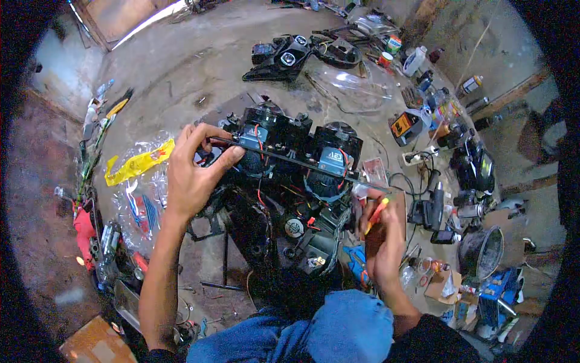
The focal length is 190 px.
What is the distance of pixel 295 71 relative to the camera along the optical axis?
0.755m

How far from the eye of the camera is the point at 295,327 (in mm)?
336

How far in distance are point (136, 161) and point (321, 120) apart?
85.4cm

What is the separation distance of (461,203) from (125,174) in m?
1.709

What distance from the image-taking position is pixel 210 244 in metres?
0.618

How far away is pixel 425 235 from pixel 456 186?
383 millimetres

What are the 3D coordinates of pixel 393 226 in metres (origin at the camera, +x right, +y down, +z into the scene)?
(0.153, 0.065, 0.239)

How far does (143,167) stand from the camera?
0.622m

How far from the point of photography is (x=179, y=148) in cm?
21.6

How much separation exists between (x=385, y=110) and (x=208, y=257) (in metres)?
0.999

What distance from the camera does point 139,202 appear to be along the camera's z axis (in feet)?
1.905

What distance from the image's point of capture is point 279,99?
75.1cm

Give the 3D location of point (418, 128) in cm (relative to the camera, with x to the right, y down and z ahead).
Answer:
(49.3, -20.7, 56.3)

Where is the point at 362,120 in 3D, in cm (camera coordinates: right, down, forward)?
(31.8, -27.3, 73.8)

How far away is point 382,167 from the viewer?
66.5 cm

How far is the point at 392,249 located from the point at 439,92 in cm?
103.6

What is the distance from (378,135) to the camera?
2.378ft

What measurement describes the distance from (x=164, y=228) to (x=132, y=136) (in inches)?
33.59
